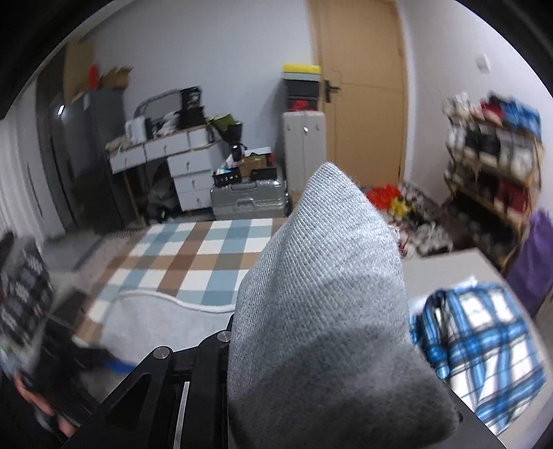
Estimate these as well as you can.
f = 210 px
Q1. In this picture, how far from the camera is the point at (394, 137)?
A1. 1582 mm

Q2. Which is more close to camera, the point at (213, 378) or the point at (125, 140)?
A2. The point at (213, 378)

Q3. Ranking the point at (129, 142) and the point at (202, 266) by distance from the camera, which comes out farther?
A3. The point at (129, 142)

Q4. Distance of the point at (235, 147) from the lens?
A4. 1436 mm

Q5. Compute the depth of the point at (186, 219) in camera coordinates.
A5. 1579 mm

Q6. Give the 3D distance separating the point at (125, 140) and the point at (129, 142).
A6. 96 mm

